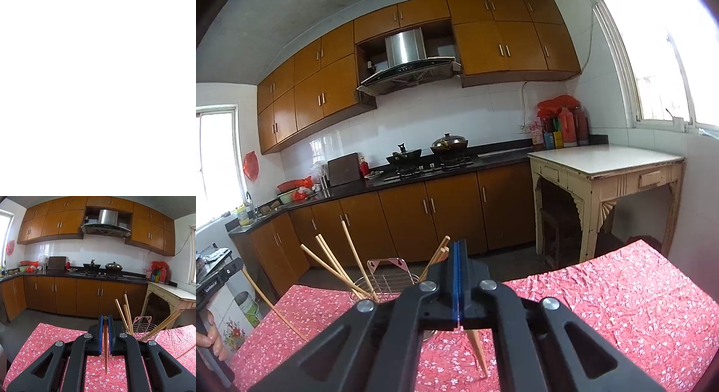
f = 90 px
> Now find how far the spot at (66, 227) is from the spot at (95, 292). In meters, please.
1.25 m
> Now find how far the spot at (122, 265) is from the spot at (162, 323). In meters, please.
1.68 m
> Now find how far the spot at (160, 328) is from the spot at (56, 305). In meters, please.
1.51 m
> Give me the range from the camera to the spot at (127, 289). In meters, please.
1.39 m
